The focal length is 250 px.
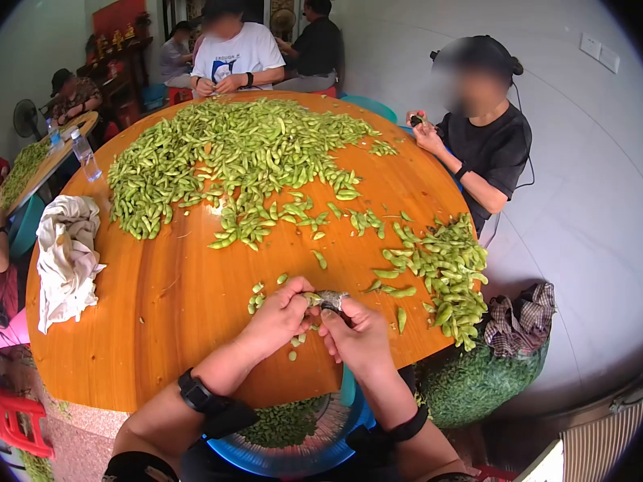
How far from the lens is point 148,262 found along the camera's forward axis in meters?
0.381

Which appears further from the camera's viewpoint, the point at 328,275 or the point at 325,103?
the point at 325,103

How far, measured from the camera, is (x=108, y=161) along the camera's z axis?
0.561m

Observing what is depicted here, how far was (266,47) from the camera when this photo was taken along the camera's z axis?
2.833 ft

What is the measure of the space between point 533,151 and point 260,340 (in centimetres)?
103.9

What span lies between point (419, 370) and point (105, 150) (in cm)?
163.4

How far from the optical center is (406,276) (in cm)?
42.4

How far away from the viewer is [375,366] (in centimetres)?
24.7

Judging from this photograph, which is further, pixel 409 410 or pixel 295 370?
pixel 295 370

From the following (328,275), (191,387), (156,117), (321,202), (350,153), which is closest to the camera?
(191,387)

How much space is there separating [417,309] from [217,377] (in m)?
0.326

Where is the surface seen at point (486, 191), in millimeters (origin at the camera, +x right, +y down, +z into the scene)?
(507, -150, 622)

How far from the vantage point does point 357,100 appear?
1.722 meters

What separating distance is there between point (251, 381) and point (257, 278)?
169 millimetres

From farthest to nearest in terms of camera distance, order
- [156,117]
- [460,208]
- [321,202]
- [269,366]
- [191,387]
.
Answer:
[156,117], [460,208], [321,202], [269,366], [191,387]

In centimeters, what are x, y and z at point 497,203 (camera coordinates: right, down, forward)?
(56.1, -11.7, 63.5)

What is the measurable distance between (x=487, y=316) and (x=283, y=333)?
2.584ft

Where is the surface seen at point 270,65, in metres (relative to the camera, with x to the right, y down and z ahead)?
(-0.235, -0.840, 0.942)

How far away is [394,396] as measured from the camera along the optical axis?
0.237 metres

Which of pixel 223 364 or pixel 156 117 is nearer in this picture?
pixel 223 364

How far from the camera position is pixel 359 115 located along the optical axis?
84.1cm

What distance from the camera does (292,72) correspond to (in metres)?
1.775

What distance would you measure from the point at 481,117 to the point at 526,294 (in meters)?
0.693
